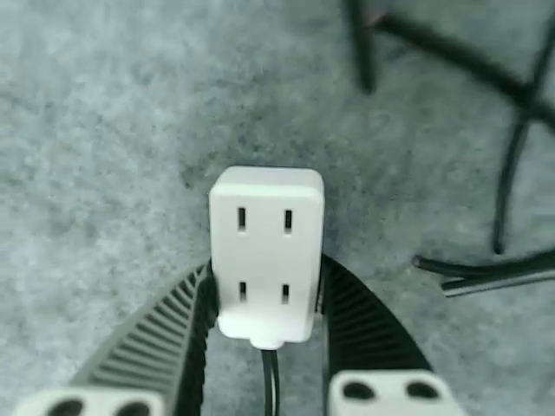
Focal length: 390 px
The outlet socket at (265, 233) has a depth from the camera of 4 inches.
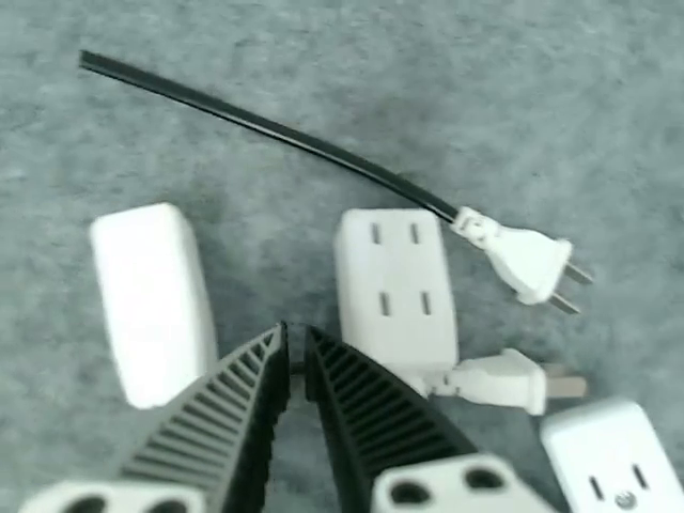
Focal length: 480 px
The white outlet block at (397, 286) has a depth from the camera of 5 inches.
